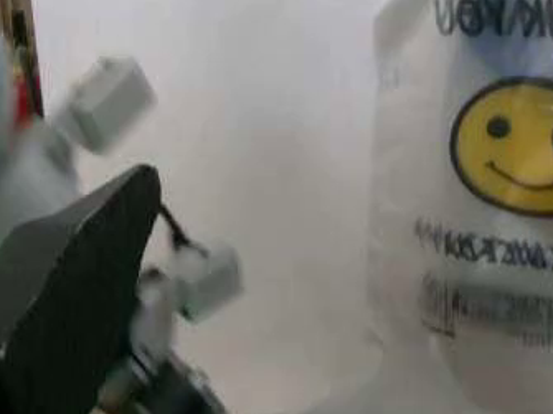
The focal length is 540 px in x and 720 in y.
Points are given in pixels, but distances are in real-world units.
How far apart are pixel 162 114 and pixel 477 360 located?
45.8cm

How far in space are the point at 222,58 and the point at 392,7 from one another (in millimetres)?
231

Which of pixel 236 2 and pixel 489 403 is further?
pixel 236 2

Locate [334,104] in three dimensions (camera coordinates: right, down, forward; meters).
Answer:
(0.060, -0.079, 0.544)

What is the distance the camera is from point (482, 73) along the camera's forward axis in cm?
42.9

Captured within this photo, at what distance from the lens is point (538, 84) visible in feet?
1.32

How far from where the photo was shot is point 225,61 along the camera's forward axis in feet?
2.08

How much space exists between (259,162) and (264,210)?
4.3 centimetres

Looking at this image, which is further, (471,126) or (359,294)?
(359,294)

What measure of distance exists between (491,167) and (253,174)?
11.31 inches

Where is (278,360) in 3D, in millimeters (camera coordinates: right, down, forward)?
(4, 139, 664)

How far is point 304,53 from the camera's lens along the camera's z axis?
0.56 m

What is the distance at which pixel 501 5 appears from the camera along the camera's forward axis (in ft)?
1.35

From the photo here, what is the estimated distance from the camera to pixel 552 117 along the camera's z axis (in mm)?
397

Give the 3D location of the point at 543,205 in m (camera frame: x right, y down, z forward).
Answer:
(0.214, -0.001, 0.412)

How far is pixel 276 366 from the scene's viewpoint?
66.9 cm

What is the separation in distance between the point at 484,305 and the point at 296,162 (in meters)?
0.23

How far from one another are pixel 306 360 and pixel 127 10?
419mm

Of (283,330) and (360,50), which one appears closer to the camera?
(360,50)

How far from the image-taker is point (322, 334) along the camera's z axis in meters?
0.61

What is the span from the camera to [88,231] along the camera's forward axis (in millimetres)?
95
